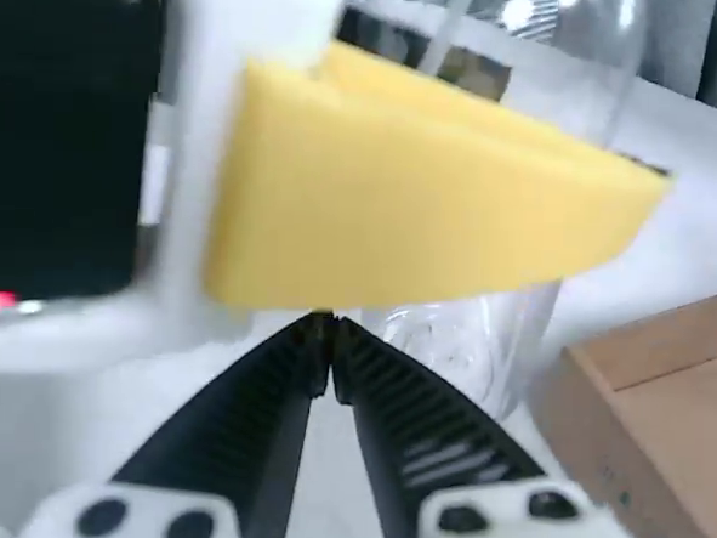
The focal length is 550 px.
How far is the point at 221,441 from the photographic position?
93 mm

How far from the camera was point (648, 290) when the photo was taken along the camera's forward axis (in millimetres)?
300

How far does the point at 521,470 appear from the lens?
0.284 feet

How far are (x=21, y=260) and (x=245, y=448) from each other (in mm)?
45

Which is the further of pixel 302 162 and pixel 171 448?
pixel 171 448

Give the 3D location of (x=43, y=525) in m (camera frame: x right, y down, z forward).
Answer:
(-0.040, 0.033, 0.071)

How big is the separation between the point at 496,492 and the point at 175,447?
0.05 meters

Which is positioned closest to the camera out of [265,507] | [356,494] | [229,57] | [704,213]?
[229,57]

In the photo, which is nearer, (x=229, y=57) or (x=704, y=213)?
(x=229, y=57)

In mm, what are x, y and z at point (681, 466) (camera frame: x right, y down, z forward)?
(134, 82, 224)

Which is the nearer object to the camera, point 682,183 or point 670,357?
point 670,357

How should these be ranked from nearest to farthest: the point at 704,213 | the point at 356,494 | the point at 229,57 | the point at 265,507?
the point at 229,57 < the point at 265,507 < the point at 356,494 < the point at 704,213

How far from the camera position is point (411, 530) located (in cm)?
8.0

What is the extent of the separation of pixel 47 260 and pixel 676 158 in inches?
17.07

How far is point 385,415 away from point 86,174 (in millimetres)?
62

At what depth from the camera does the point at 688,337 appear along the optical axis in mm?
237

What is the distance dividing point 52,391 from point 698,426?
0.946ft

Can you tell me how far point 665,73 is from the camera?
0.42 metres

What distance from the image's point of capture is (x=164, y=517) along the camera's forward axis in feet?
0.24

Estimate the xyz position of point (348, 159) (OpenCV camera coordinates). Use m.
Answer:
(-0.001, -0.014, 0.070)

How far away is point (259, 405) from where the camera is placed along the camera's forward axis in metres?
0.10

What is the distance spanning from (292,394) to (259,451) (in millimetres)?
18

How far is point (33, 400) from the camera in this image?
24.9 cm
